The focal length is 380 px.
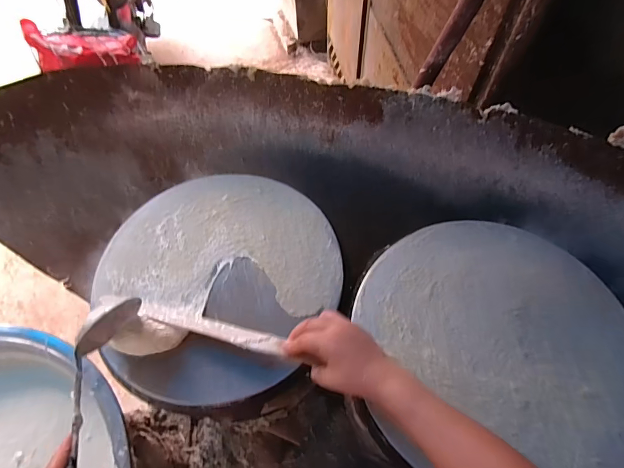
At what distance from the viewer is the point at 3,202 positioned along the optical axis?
0.775m

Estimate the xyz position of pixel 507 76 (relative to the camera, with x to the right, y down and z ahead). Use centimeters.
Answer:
(35.0, -28.3, 67.9)

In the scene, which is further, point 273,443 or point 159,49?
point 159,49

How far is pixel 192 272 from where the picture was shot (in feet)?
1.893

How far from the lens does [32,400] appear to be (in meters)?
0.650

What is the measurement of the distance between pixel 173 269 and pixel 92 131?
0.403 metres

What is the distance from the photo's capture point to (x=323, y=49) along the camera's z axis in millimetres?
2182

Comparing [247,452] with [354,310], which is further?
[247,452]

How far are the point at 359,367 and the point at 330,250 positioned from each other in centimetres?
22.2

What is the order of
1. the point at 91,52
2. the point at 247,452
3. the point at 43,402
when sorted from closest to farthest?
the point at 43,402
the point at 247,452
the point at 91,52

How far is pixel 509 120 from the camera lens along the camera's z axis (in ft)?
1.866

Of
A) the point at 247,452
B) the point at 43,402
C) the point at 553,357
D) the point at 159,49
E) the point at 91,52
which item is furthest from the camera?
the point at 159,49

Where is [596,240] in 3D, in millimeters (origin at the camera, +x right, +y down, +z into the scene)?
(480, 11, 638)

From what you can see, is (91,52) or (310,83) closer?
(310,83)

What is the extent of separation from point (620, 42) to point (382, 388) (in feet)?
3.776

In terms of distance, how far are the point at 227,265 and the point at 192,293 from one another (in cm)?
6.4

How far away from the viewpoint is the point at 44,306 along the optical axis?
1577mm

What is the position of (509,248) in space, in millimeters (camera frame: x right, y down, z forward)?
(298, 22, 573)

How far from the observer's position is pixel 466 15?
0.614m

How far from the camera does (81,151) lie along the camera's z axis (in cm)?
79.8

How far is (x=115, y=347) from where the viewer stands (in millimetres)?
511

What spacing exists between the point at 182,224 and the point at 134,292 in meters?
0.130

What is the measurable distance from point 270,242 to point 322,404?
0.485 meters
